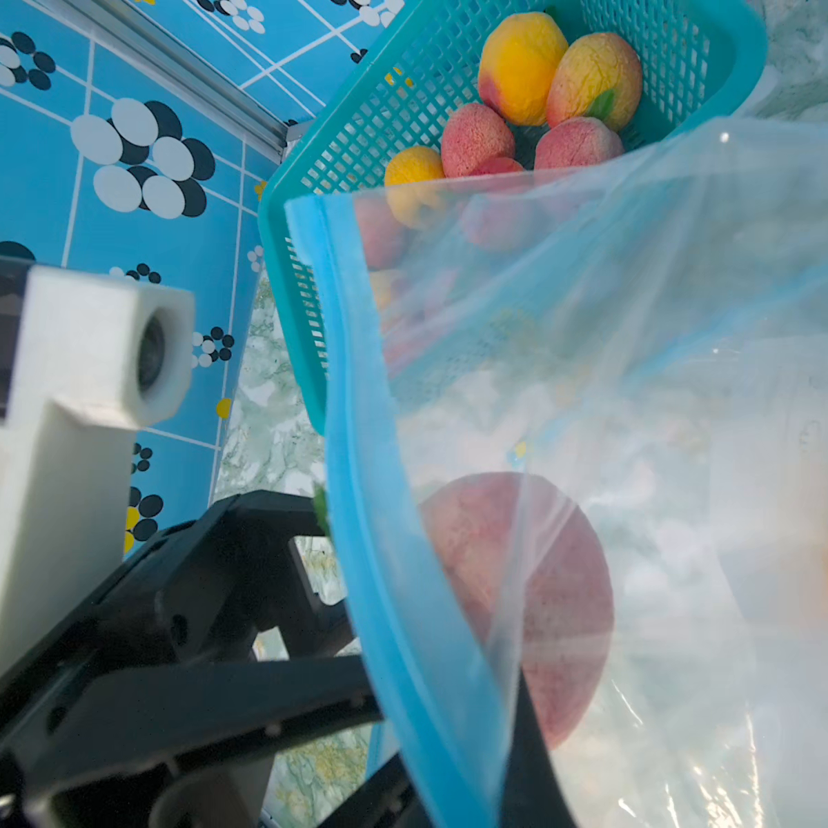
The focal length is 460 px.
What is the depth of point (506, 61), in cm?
35.8
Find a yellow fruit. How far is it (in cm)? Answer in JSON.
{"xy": [526, 47], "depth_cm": 35.3}
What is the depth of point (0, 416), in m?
0.093
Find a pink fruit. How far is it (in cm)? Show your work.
Location: (475, 139)
Edges: (440, 151), (505, 123)
Size in pixels = √((505 − 440)² + (151 − 123)²) = 71 px
True size ≈ 5.6 cm
Distance = focal length × true size ÷ size in pixels = 460 × 5.6 ÷ 71 = 36.3 cm
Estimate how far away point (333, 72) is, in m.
0.553
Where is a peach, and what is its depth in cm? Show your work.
Location: (599, 73)
Edges: (553, 78), (642, 83)
Size in pixels = √((642 − 553)² + (83 − 78)²) = 89 px
True size ≈ 6.3 cm
Distance = focal length × true size ÷ size in pixels = 460 × 6.3 ÷ 89 = 32.6 cm
